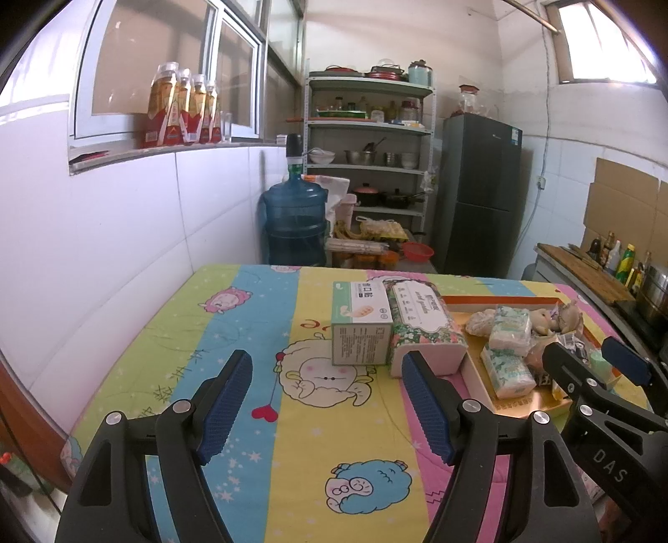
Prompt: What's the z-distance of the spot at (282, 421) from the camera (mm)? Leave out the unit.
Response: 229

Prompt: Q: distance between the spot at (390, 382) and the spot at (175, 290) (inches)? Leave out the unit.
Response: 17.4

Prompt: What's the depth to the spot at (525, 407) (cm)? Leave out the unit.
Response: 21.6

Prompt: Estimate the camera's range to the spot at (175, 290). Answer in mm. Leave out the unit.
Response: 464

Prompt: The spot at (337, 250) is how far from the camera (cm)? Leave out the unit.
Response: 111.5

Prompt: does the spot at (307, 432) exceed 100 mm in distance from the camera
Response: Yes

